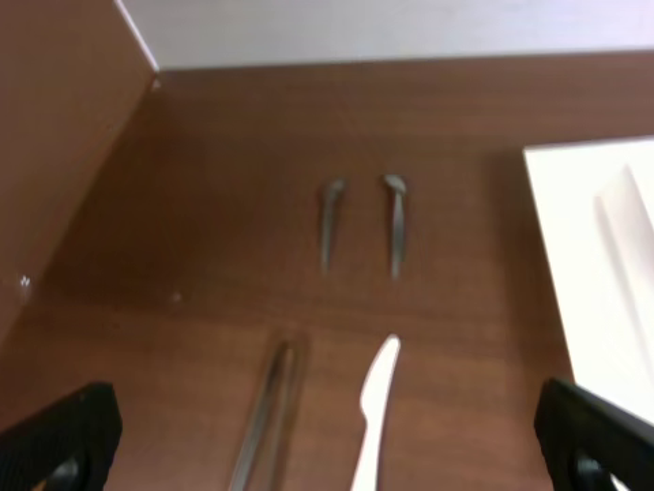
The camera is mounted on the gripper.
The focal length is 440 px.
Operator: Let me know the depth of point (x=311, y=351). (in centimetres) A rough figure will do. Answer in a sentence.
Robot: Point (x=311, y=351) lies at roughly 44 cm from the camera.
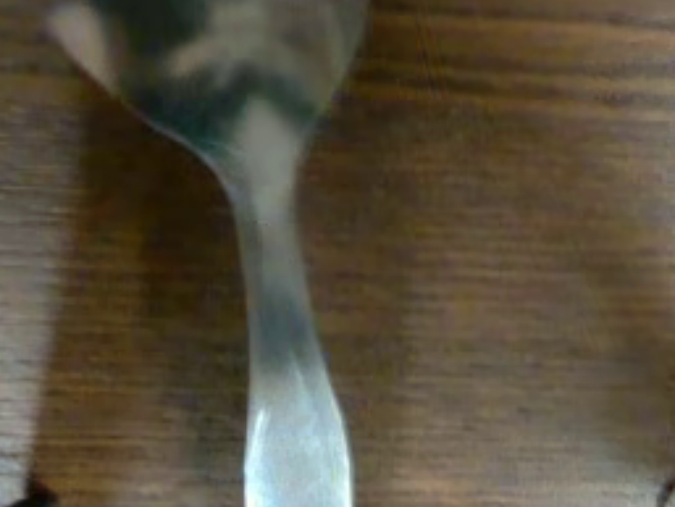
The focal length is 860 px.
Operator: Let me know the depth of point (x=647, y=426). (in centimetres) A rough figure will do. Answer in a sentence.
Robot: Point (x=647, y=426) lies at roughly 9 cm from the camera.
